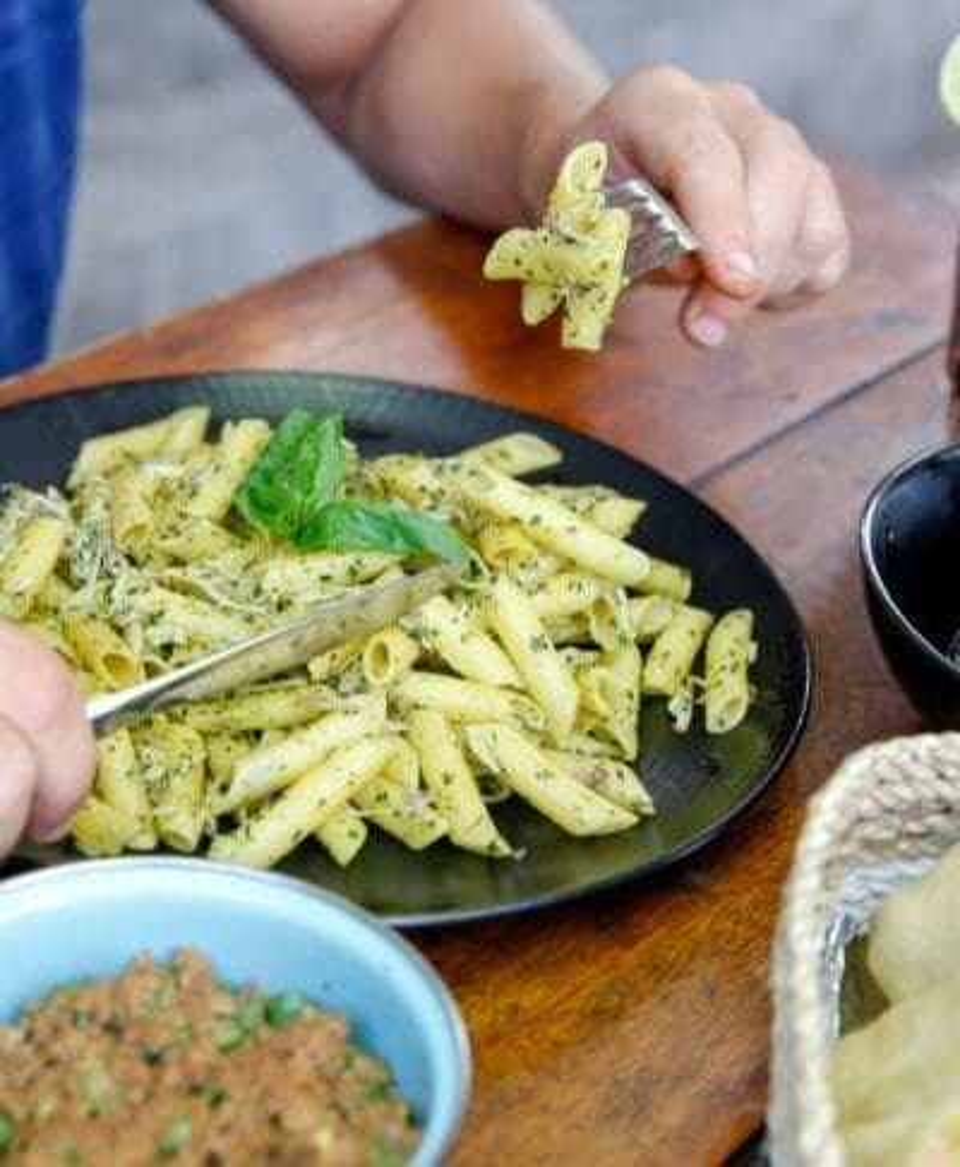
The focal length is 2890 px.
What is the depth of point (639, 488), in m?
0.836
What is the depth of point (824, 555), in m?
0.847
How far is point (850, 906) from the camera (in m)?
0.669
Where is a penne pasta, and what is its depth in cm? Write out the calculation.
Pixel: (553, 527)
Edge pixels: (459, 474), (646, 575)
Apparent size = √((646 - 459)² + (575 - 474)²) = 213 px
Real size ≈ 5.8 cm
Depth = focal length · real size / apparent size = 2890 · 5.8 / 213 = 78.7 cm
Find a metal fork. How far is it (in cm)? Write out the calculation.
Pixel: (649, 226)
Edge pixels: (630, 178), (666, 262)
Apparent size = √((666 - 630)² + (262 - 178)²) = 91 px
Real size ≈ 2.5 cm
Depth = focal length · real size / apparent size = 2890 · 2.5 / 91 = 79.4 cm
